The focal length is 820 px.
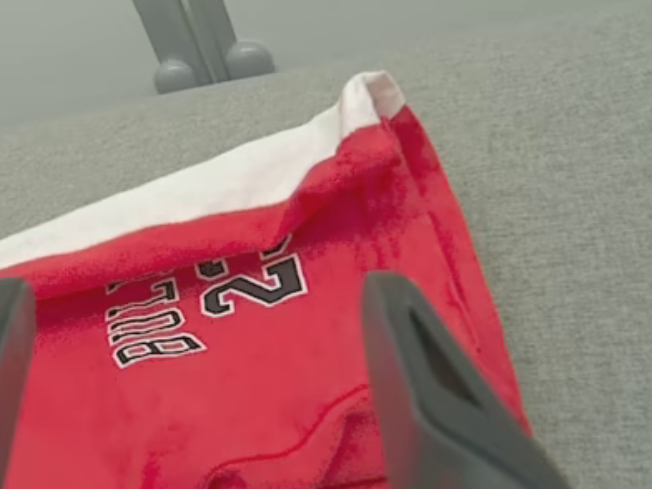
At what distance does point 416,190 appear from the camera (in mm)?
245

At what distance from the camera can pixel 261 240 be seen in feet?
0.79

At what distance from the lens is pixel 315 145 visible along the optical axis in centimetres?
25.2

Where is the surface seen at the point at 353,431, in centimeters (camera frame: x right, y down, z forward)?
(0.6, 4.3, 19.3)

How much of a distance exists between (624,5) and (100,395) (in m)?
0.28

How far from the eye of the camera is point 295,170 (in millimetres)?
249

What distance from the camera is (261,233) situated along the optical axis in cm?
24.0

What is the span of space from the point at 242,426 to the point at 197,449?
0.041 ft

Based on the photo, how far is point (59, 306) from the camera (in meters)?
0.25

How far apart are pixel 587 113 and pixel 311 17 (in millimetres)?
428

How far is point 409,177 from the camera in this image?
24.4 centimetres

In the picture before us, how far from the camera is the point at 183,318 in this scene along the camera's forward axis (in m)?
0.24

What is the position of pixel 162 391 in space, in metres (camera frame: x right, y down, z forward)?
(-0.044, 0.040, 0.219)

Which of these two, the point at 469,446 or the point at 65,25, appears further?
the point at 65,25

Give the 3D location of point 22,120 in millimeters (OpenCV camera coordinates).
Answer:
(-300, -124, 784)

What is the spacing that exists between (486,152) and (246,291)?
0.354 ft

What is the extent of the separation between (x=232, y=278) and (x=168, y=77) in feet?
1.74

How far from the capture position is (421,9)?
0.69m

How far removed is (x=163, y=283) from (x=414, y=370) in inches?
6.51
